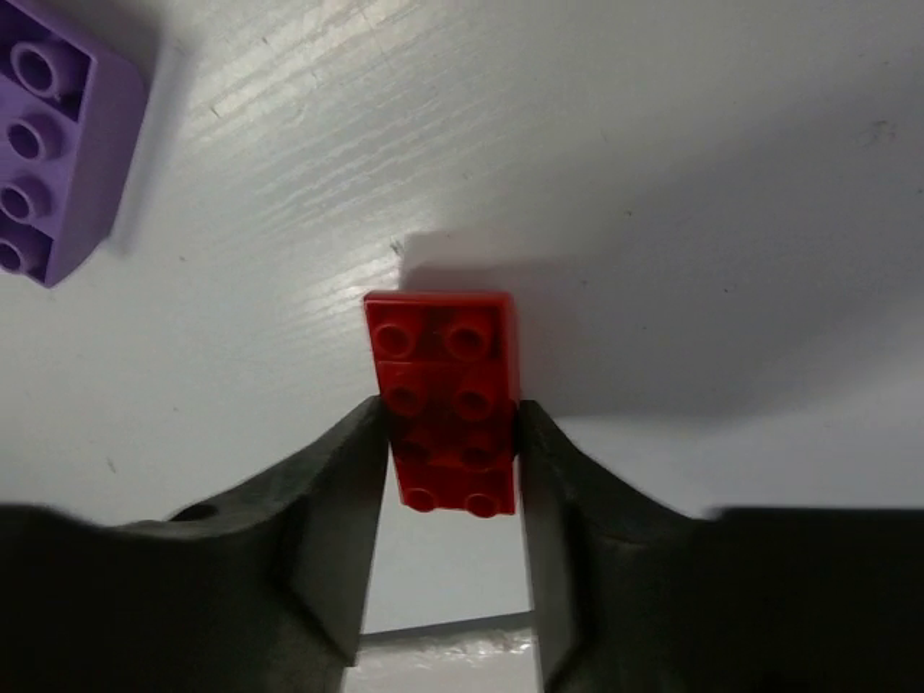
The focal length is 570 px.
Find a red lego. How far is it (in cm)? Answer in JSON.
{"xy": [443, 347], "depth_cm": 12.7}
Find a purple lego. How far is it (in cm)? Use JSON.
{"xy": [72, 97], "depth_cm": 11.7}
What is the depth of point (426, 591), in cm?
20.5
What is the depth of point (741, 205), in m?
0.117
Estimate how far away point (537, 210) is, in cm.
12.6
